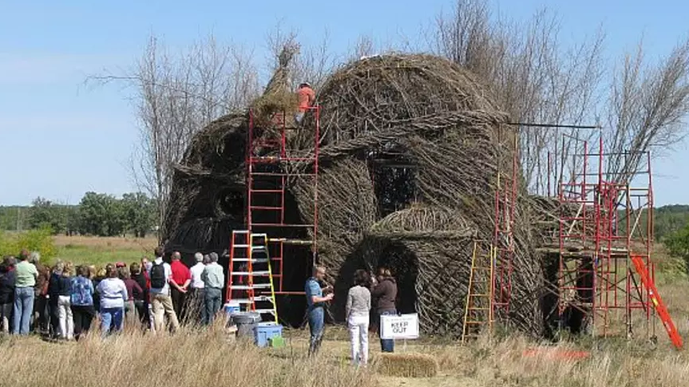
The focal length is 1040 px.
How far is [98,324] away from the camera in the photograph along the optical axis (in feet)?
60.2

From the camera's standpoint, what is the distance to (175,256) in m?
20.8

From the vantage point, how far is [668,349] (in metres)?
21.8

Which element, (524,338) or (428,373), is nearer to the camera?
(428,373)

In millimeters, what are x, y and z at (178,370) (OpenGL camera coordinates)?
(-2266, -2419, -14233)

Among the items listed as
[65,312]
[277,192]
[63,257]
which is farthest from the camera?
[63,257]

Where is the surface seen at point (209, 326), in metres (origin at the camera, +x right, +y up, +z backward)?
(-2.30, -2.27, -17.75)

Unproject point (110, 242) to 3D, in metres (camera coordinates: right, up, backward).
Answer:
(-17.37, -3.62, -77.54)

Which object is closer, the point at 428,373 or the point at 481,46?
the point at 428,373

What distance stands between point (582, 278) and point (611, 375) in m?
8.86

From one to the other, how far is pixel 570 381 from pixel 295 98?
33.7 feet

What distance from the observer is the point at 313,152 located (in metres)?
23.9

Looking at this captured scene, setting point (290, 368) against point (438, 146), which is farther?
point (438, 146)

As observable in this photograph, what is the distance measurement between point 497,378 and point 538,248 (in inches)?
291

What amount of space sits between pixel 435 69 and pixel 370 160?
261 centimetres

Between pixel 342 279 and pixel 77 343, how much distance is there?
8.71m

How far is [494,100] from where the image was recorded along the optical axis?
24.3 metres

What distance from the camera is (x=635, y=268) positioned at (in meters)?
23.4

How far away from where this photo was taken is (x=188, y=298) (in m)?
21.6

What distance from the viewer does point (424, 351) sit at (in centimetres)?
1959

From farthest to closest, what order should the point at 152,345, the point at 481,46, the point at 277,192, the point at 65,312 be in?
1. the point at 481,46
2. the point at 277,192
3. the point at 65,312
4. the point at 152,345

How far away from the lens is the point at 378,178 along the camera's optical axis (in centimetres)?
2624

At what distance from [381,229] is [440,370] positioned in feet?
18.0
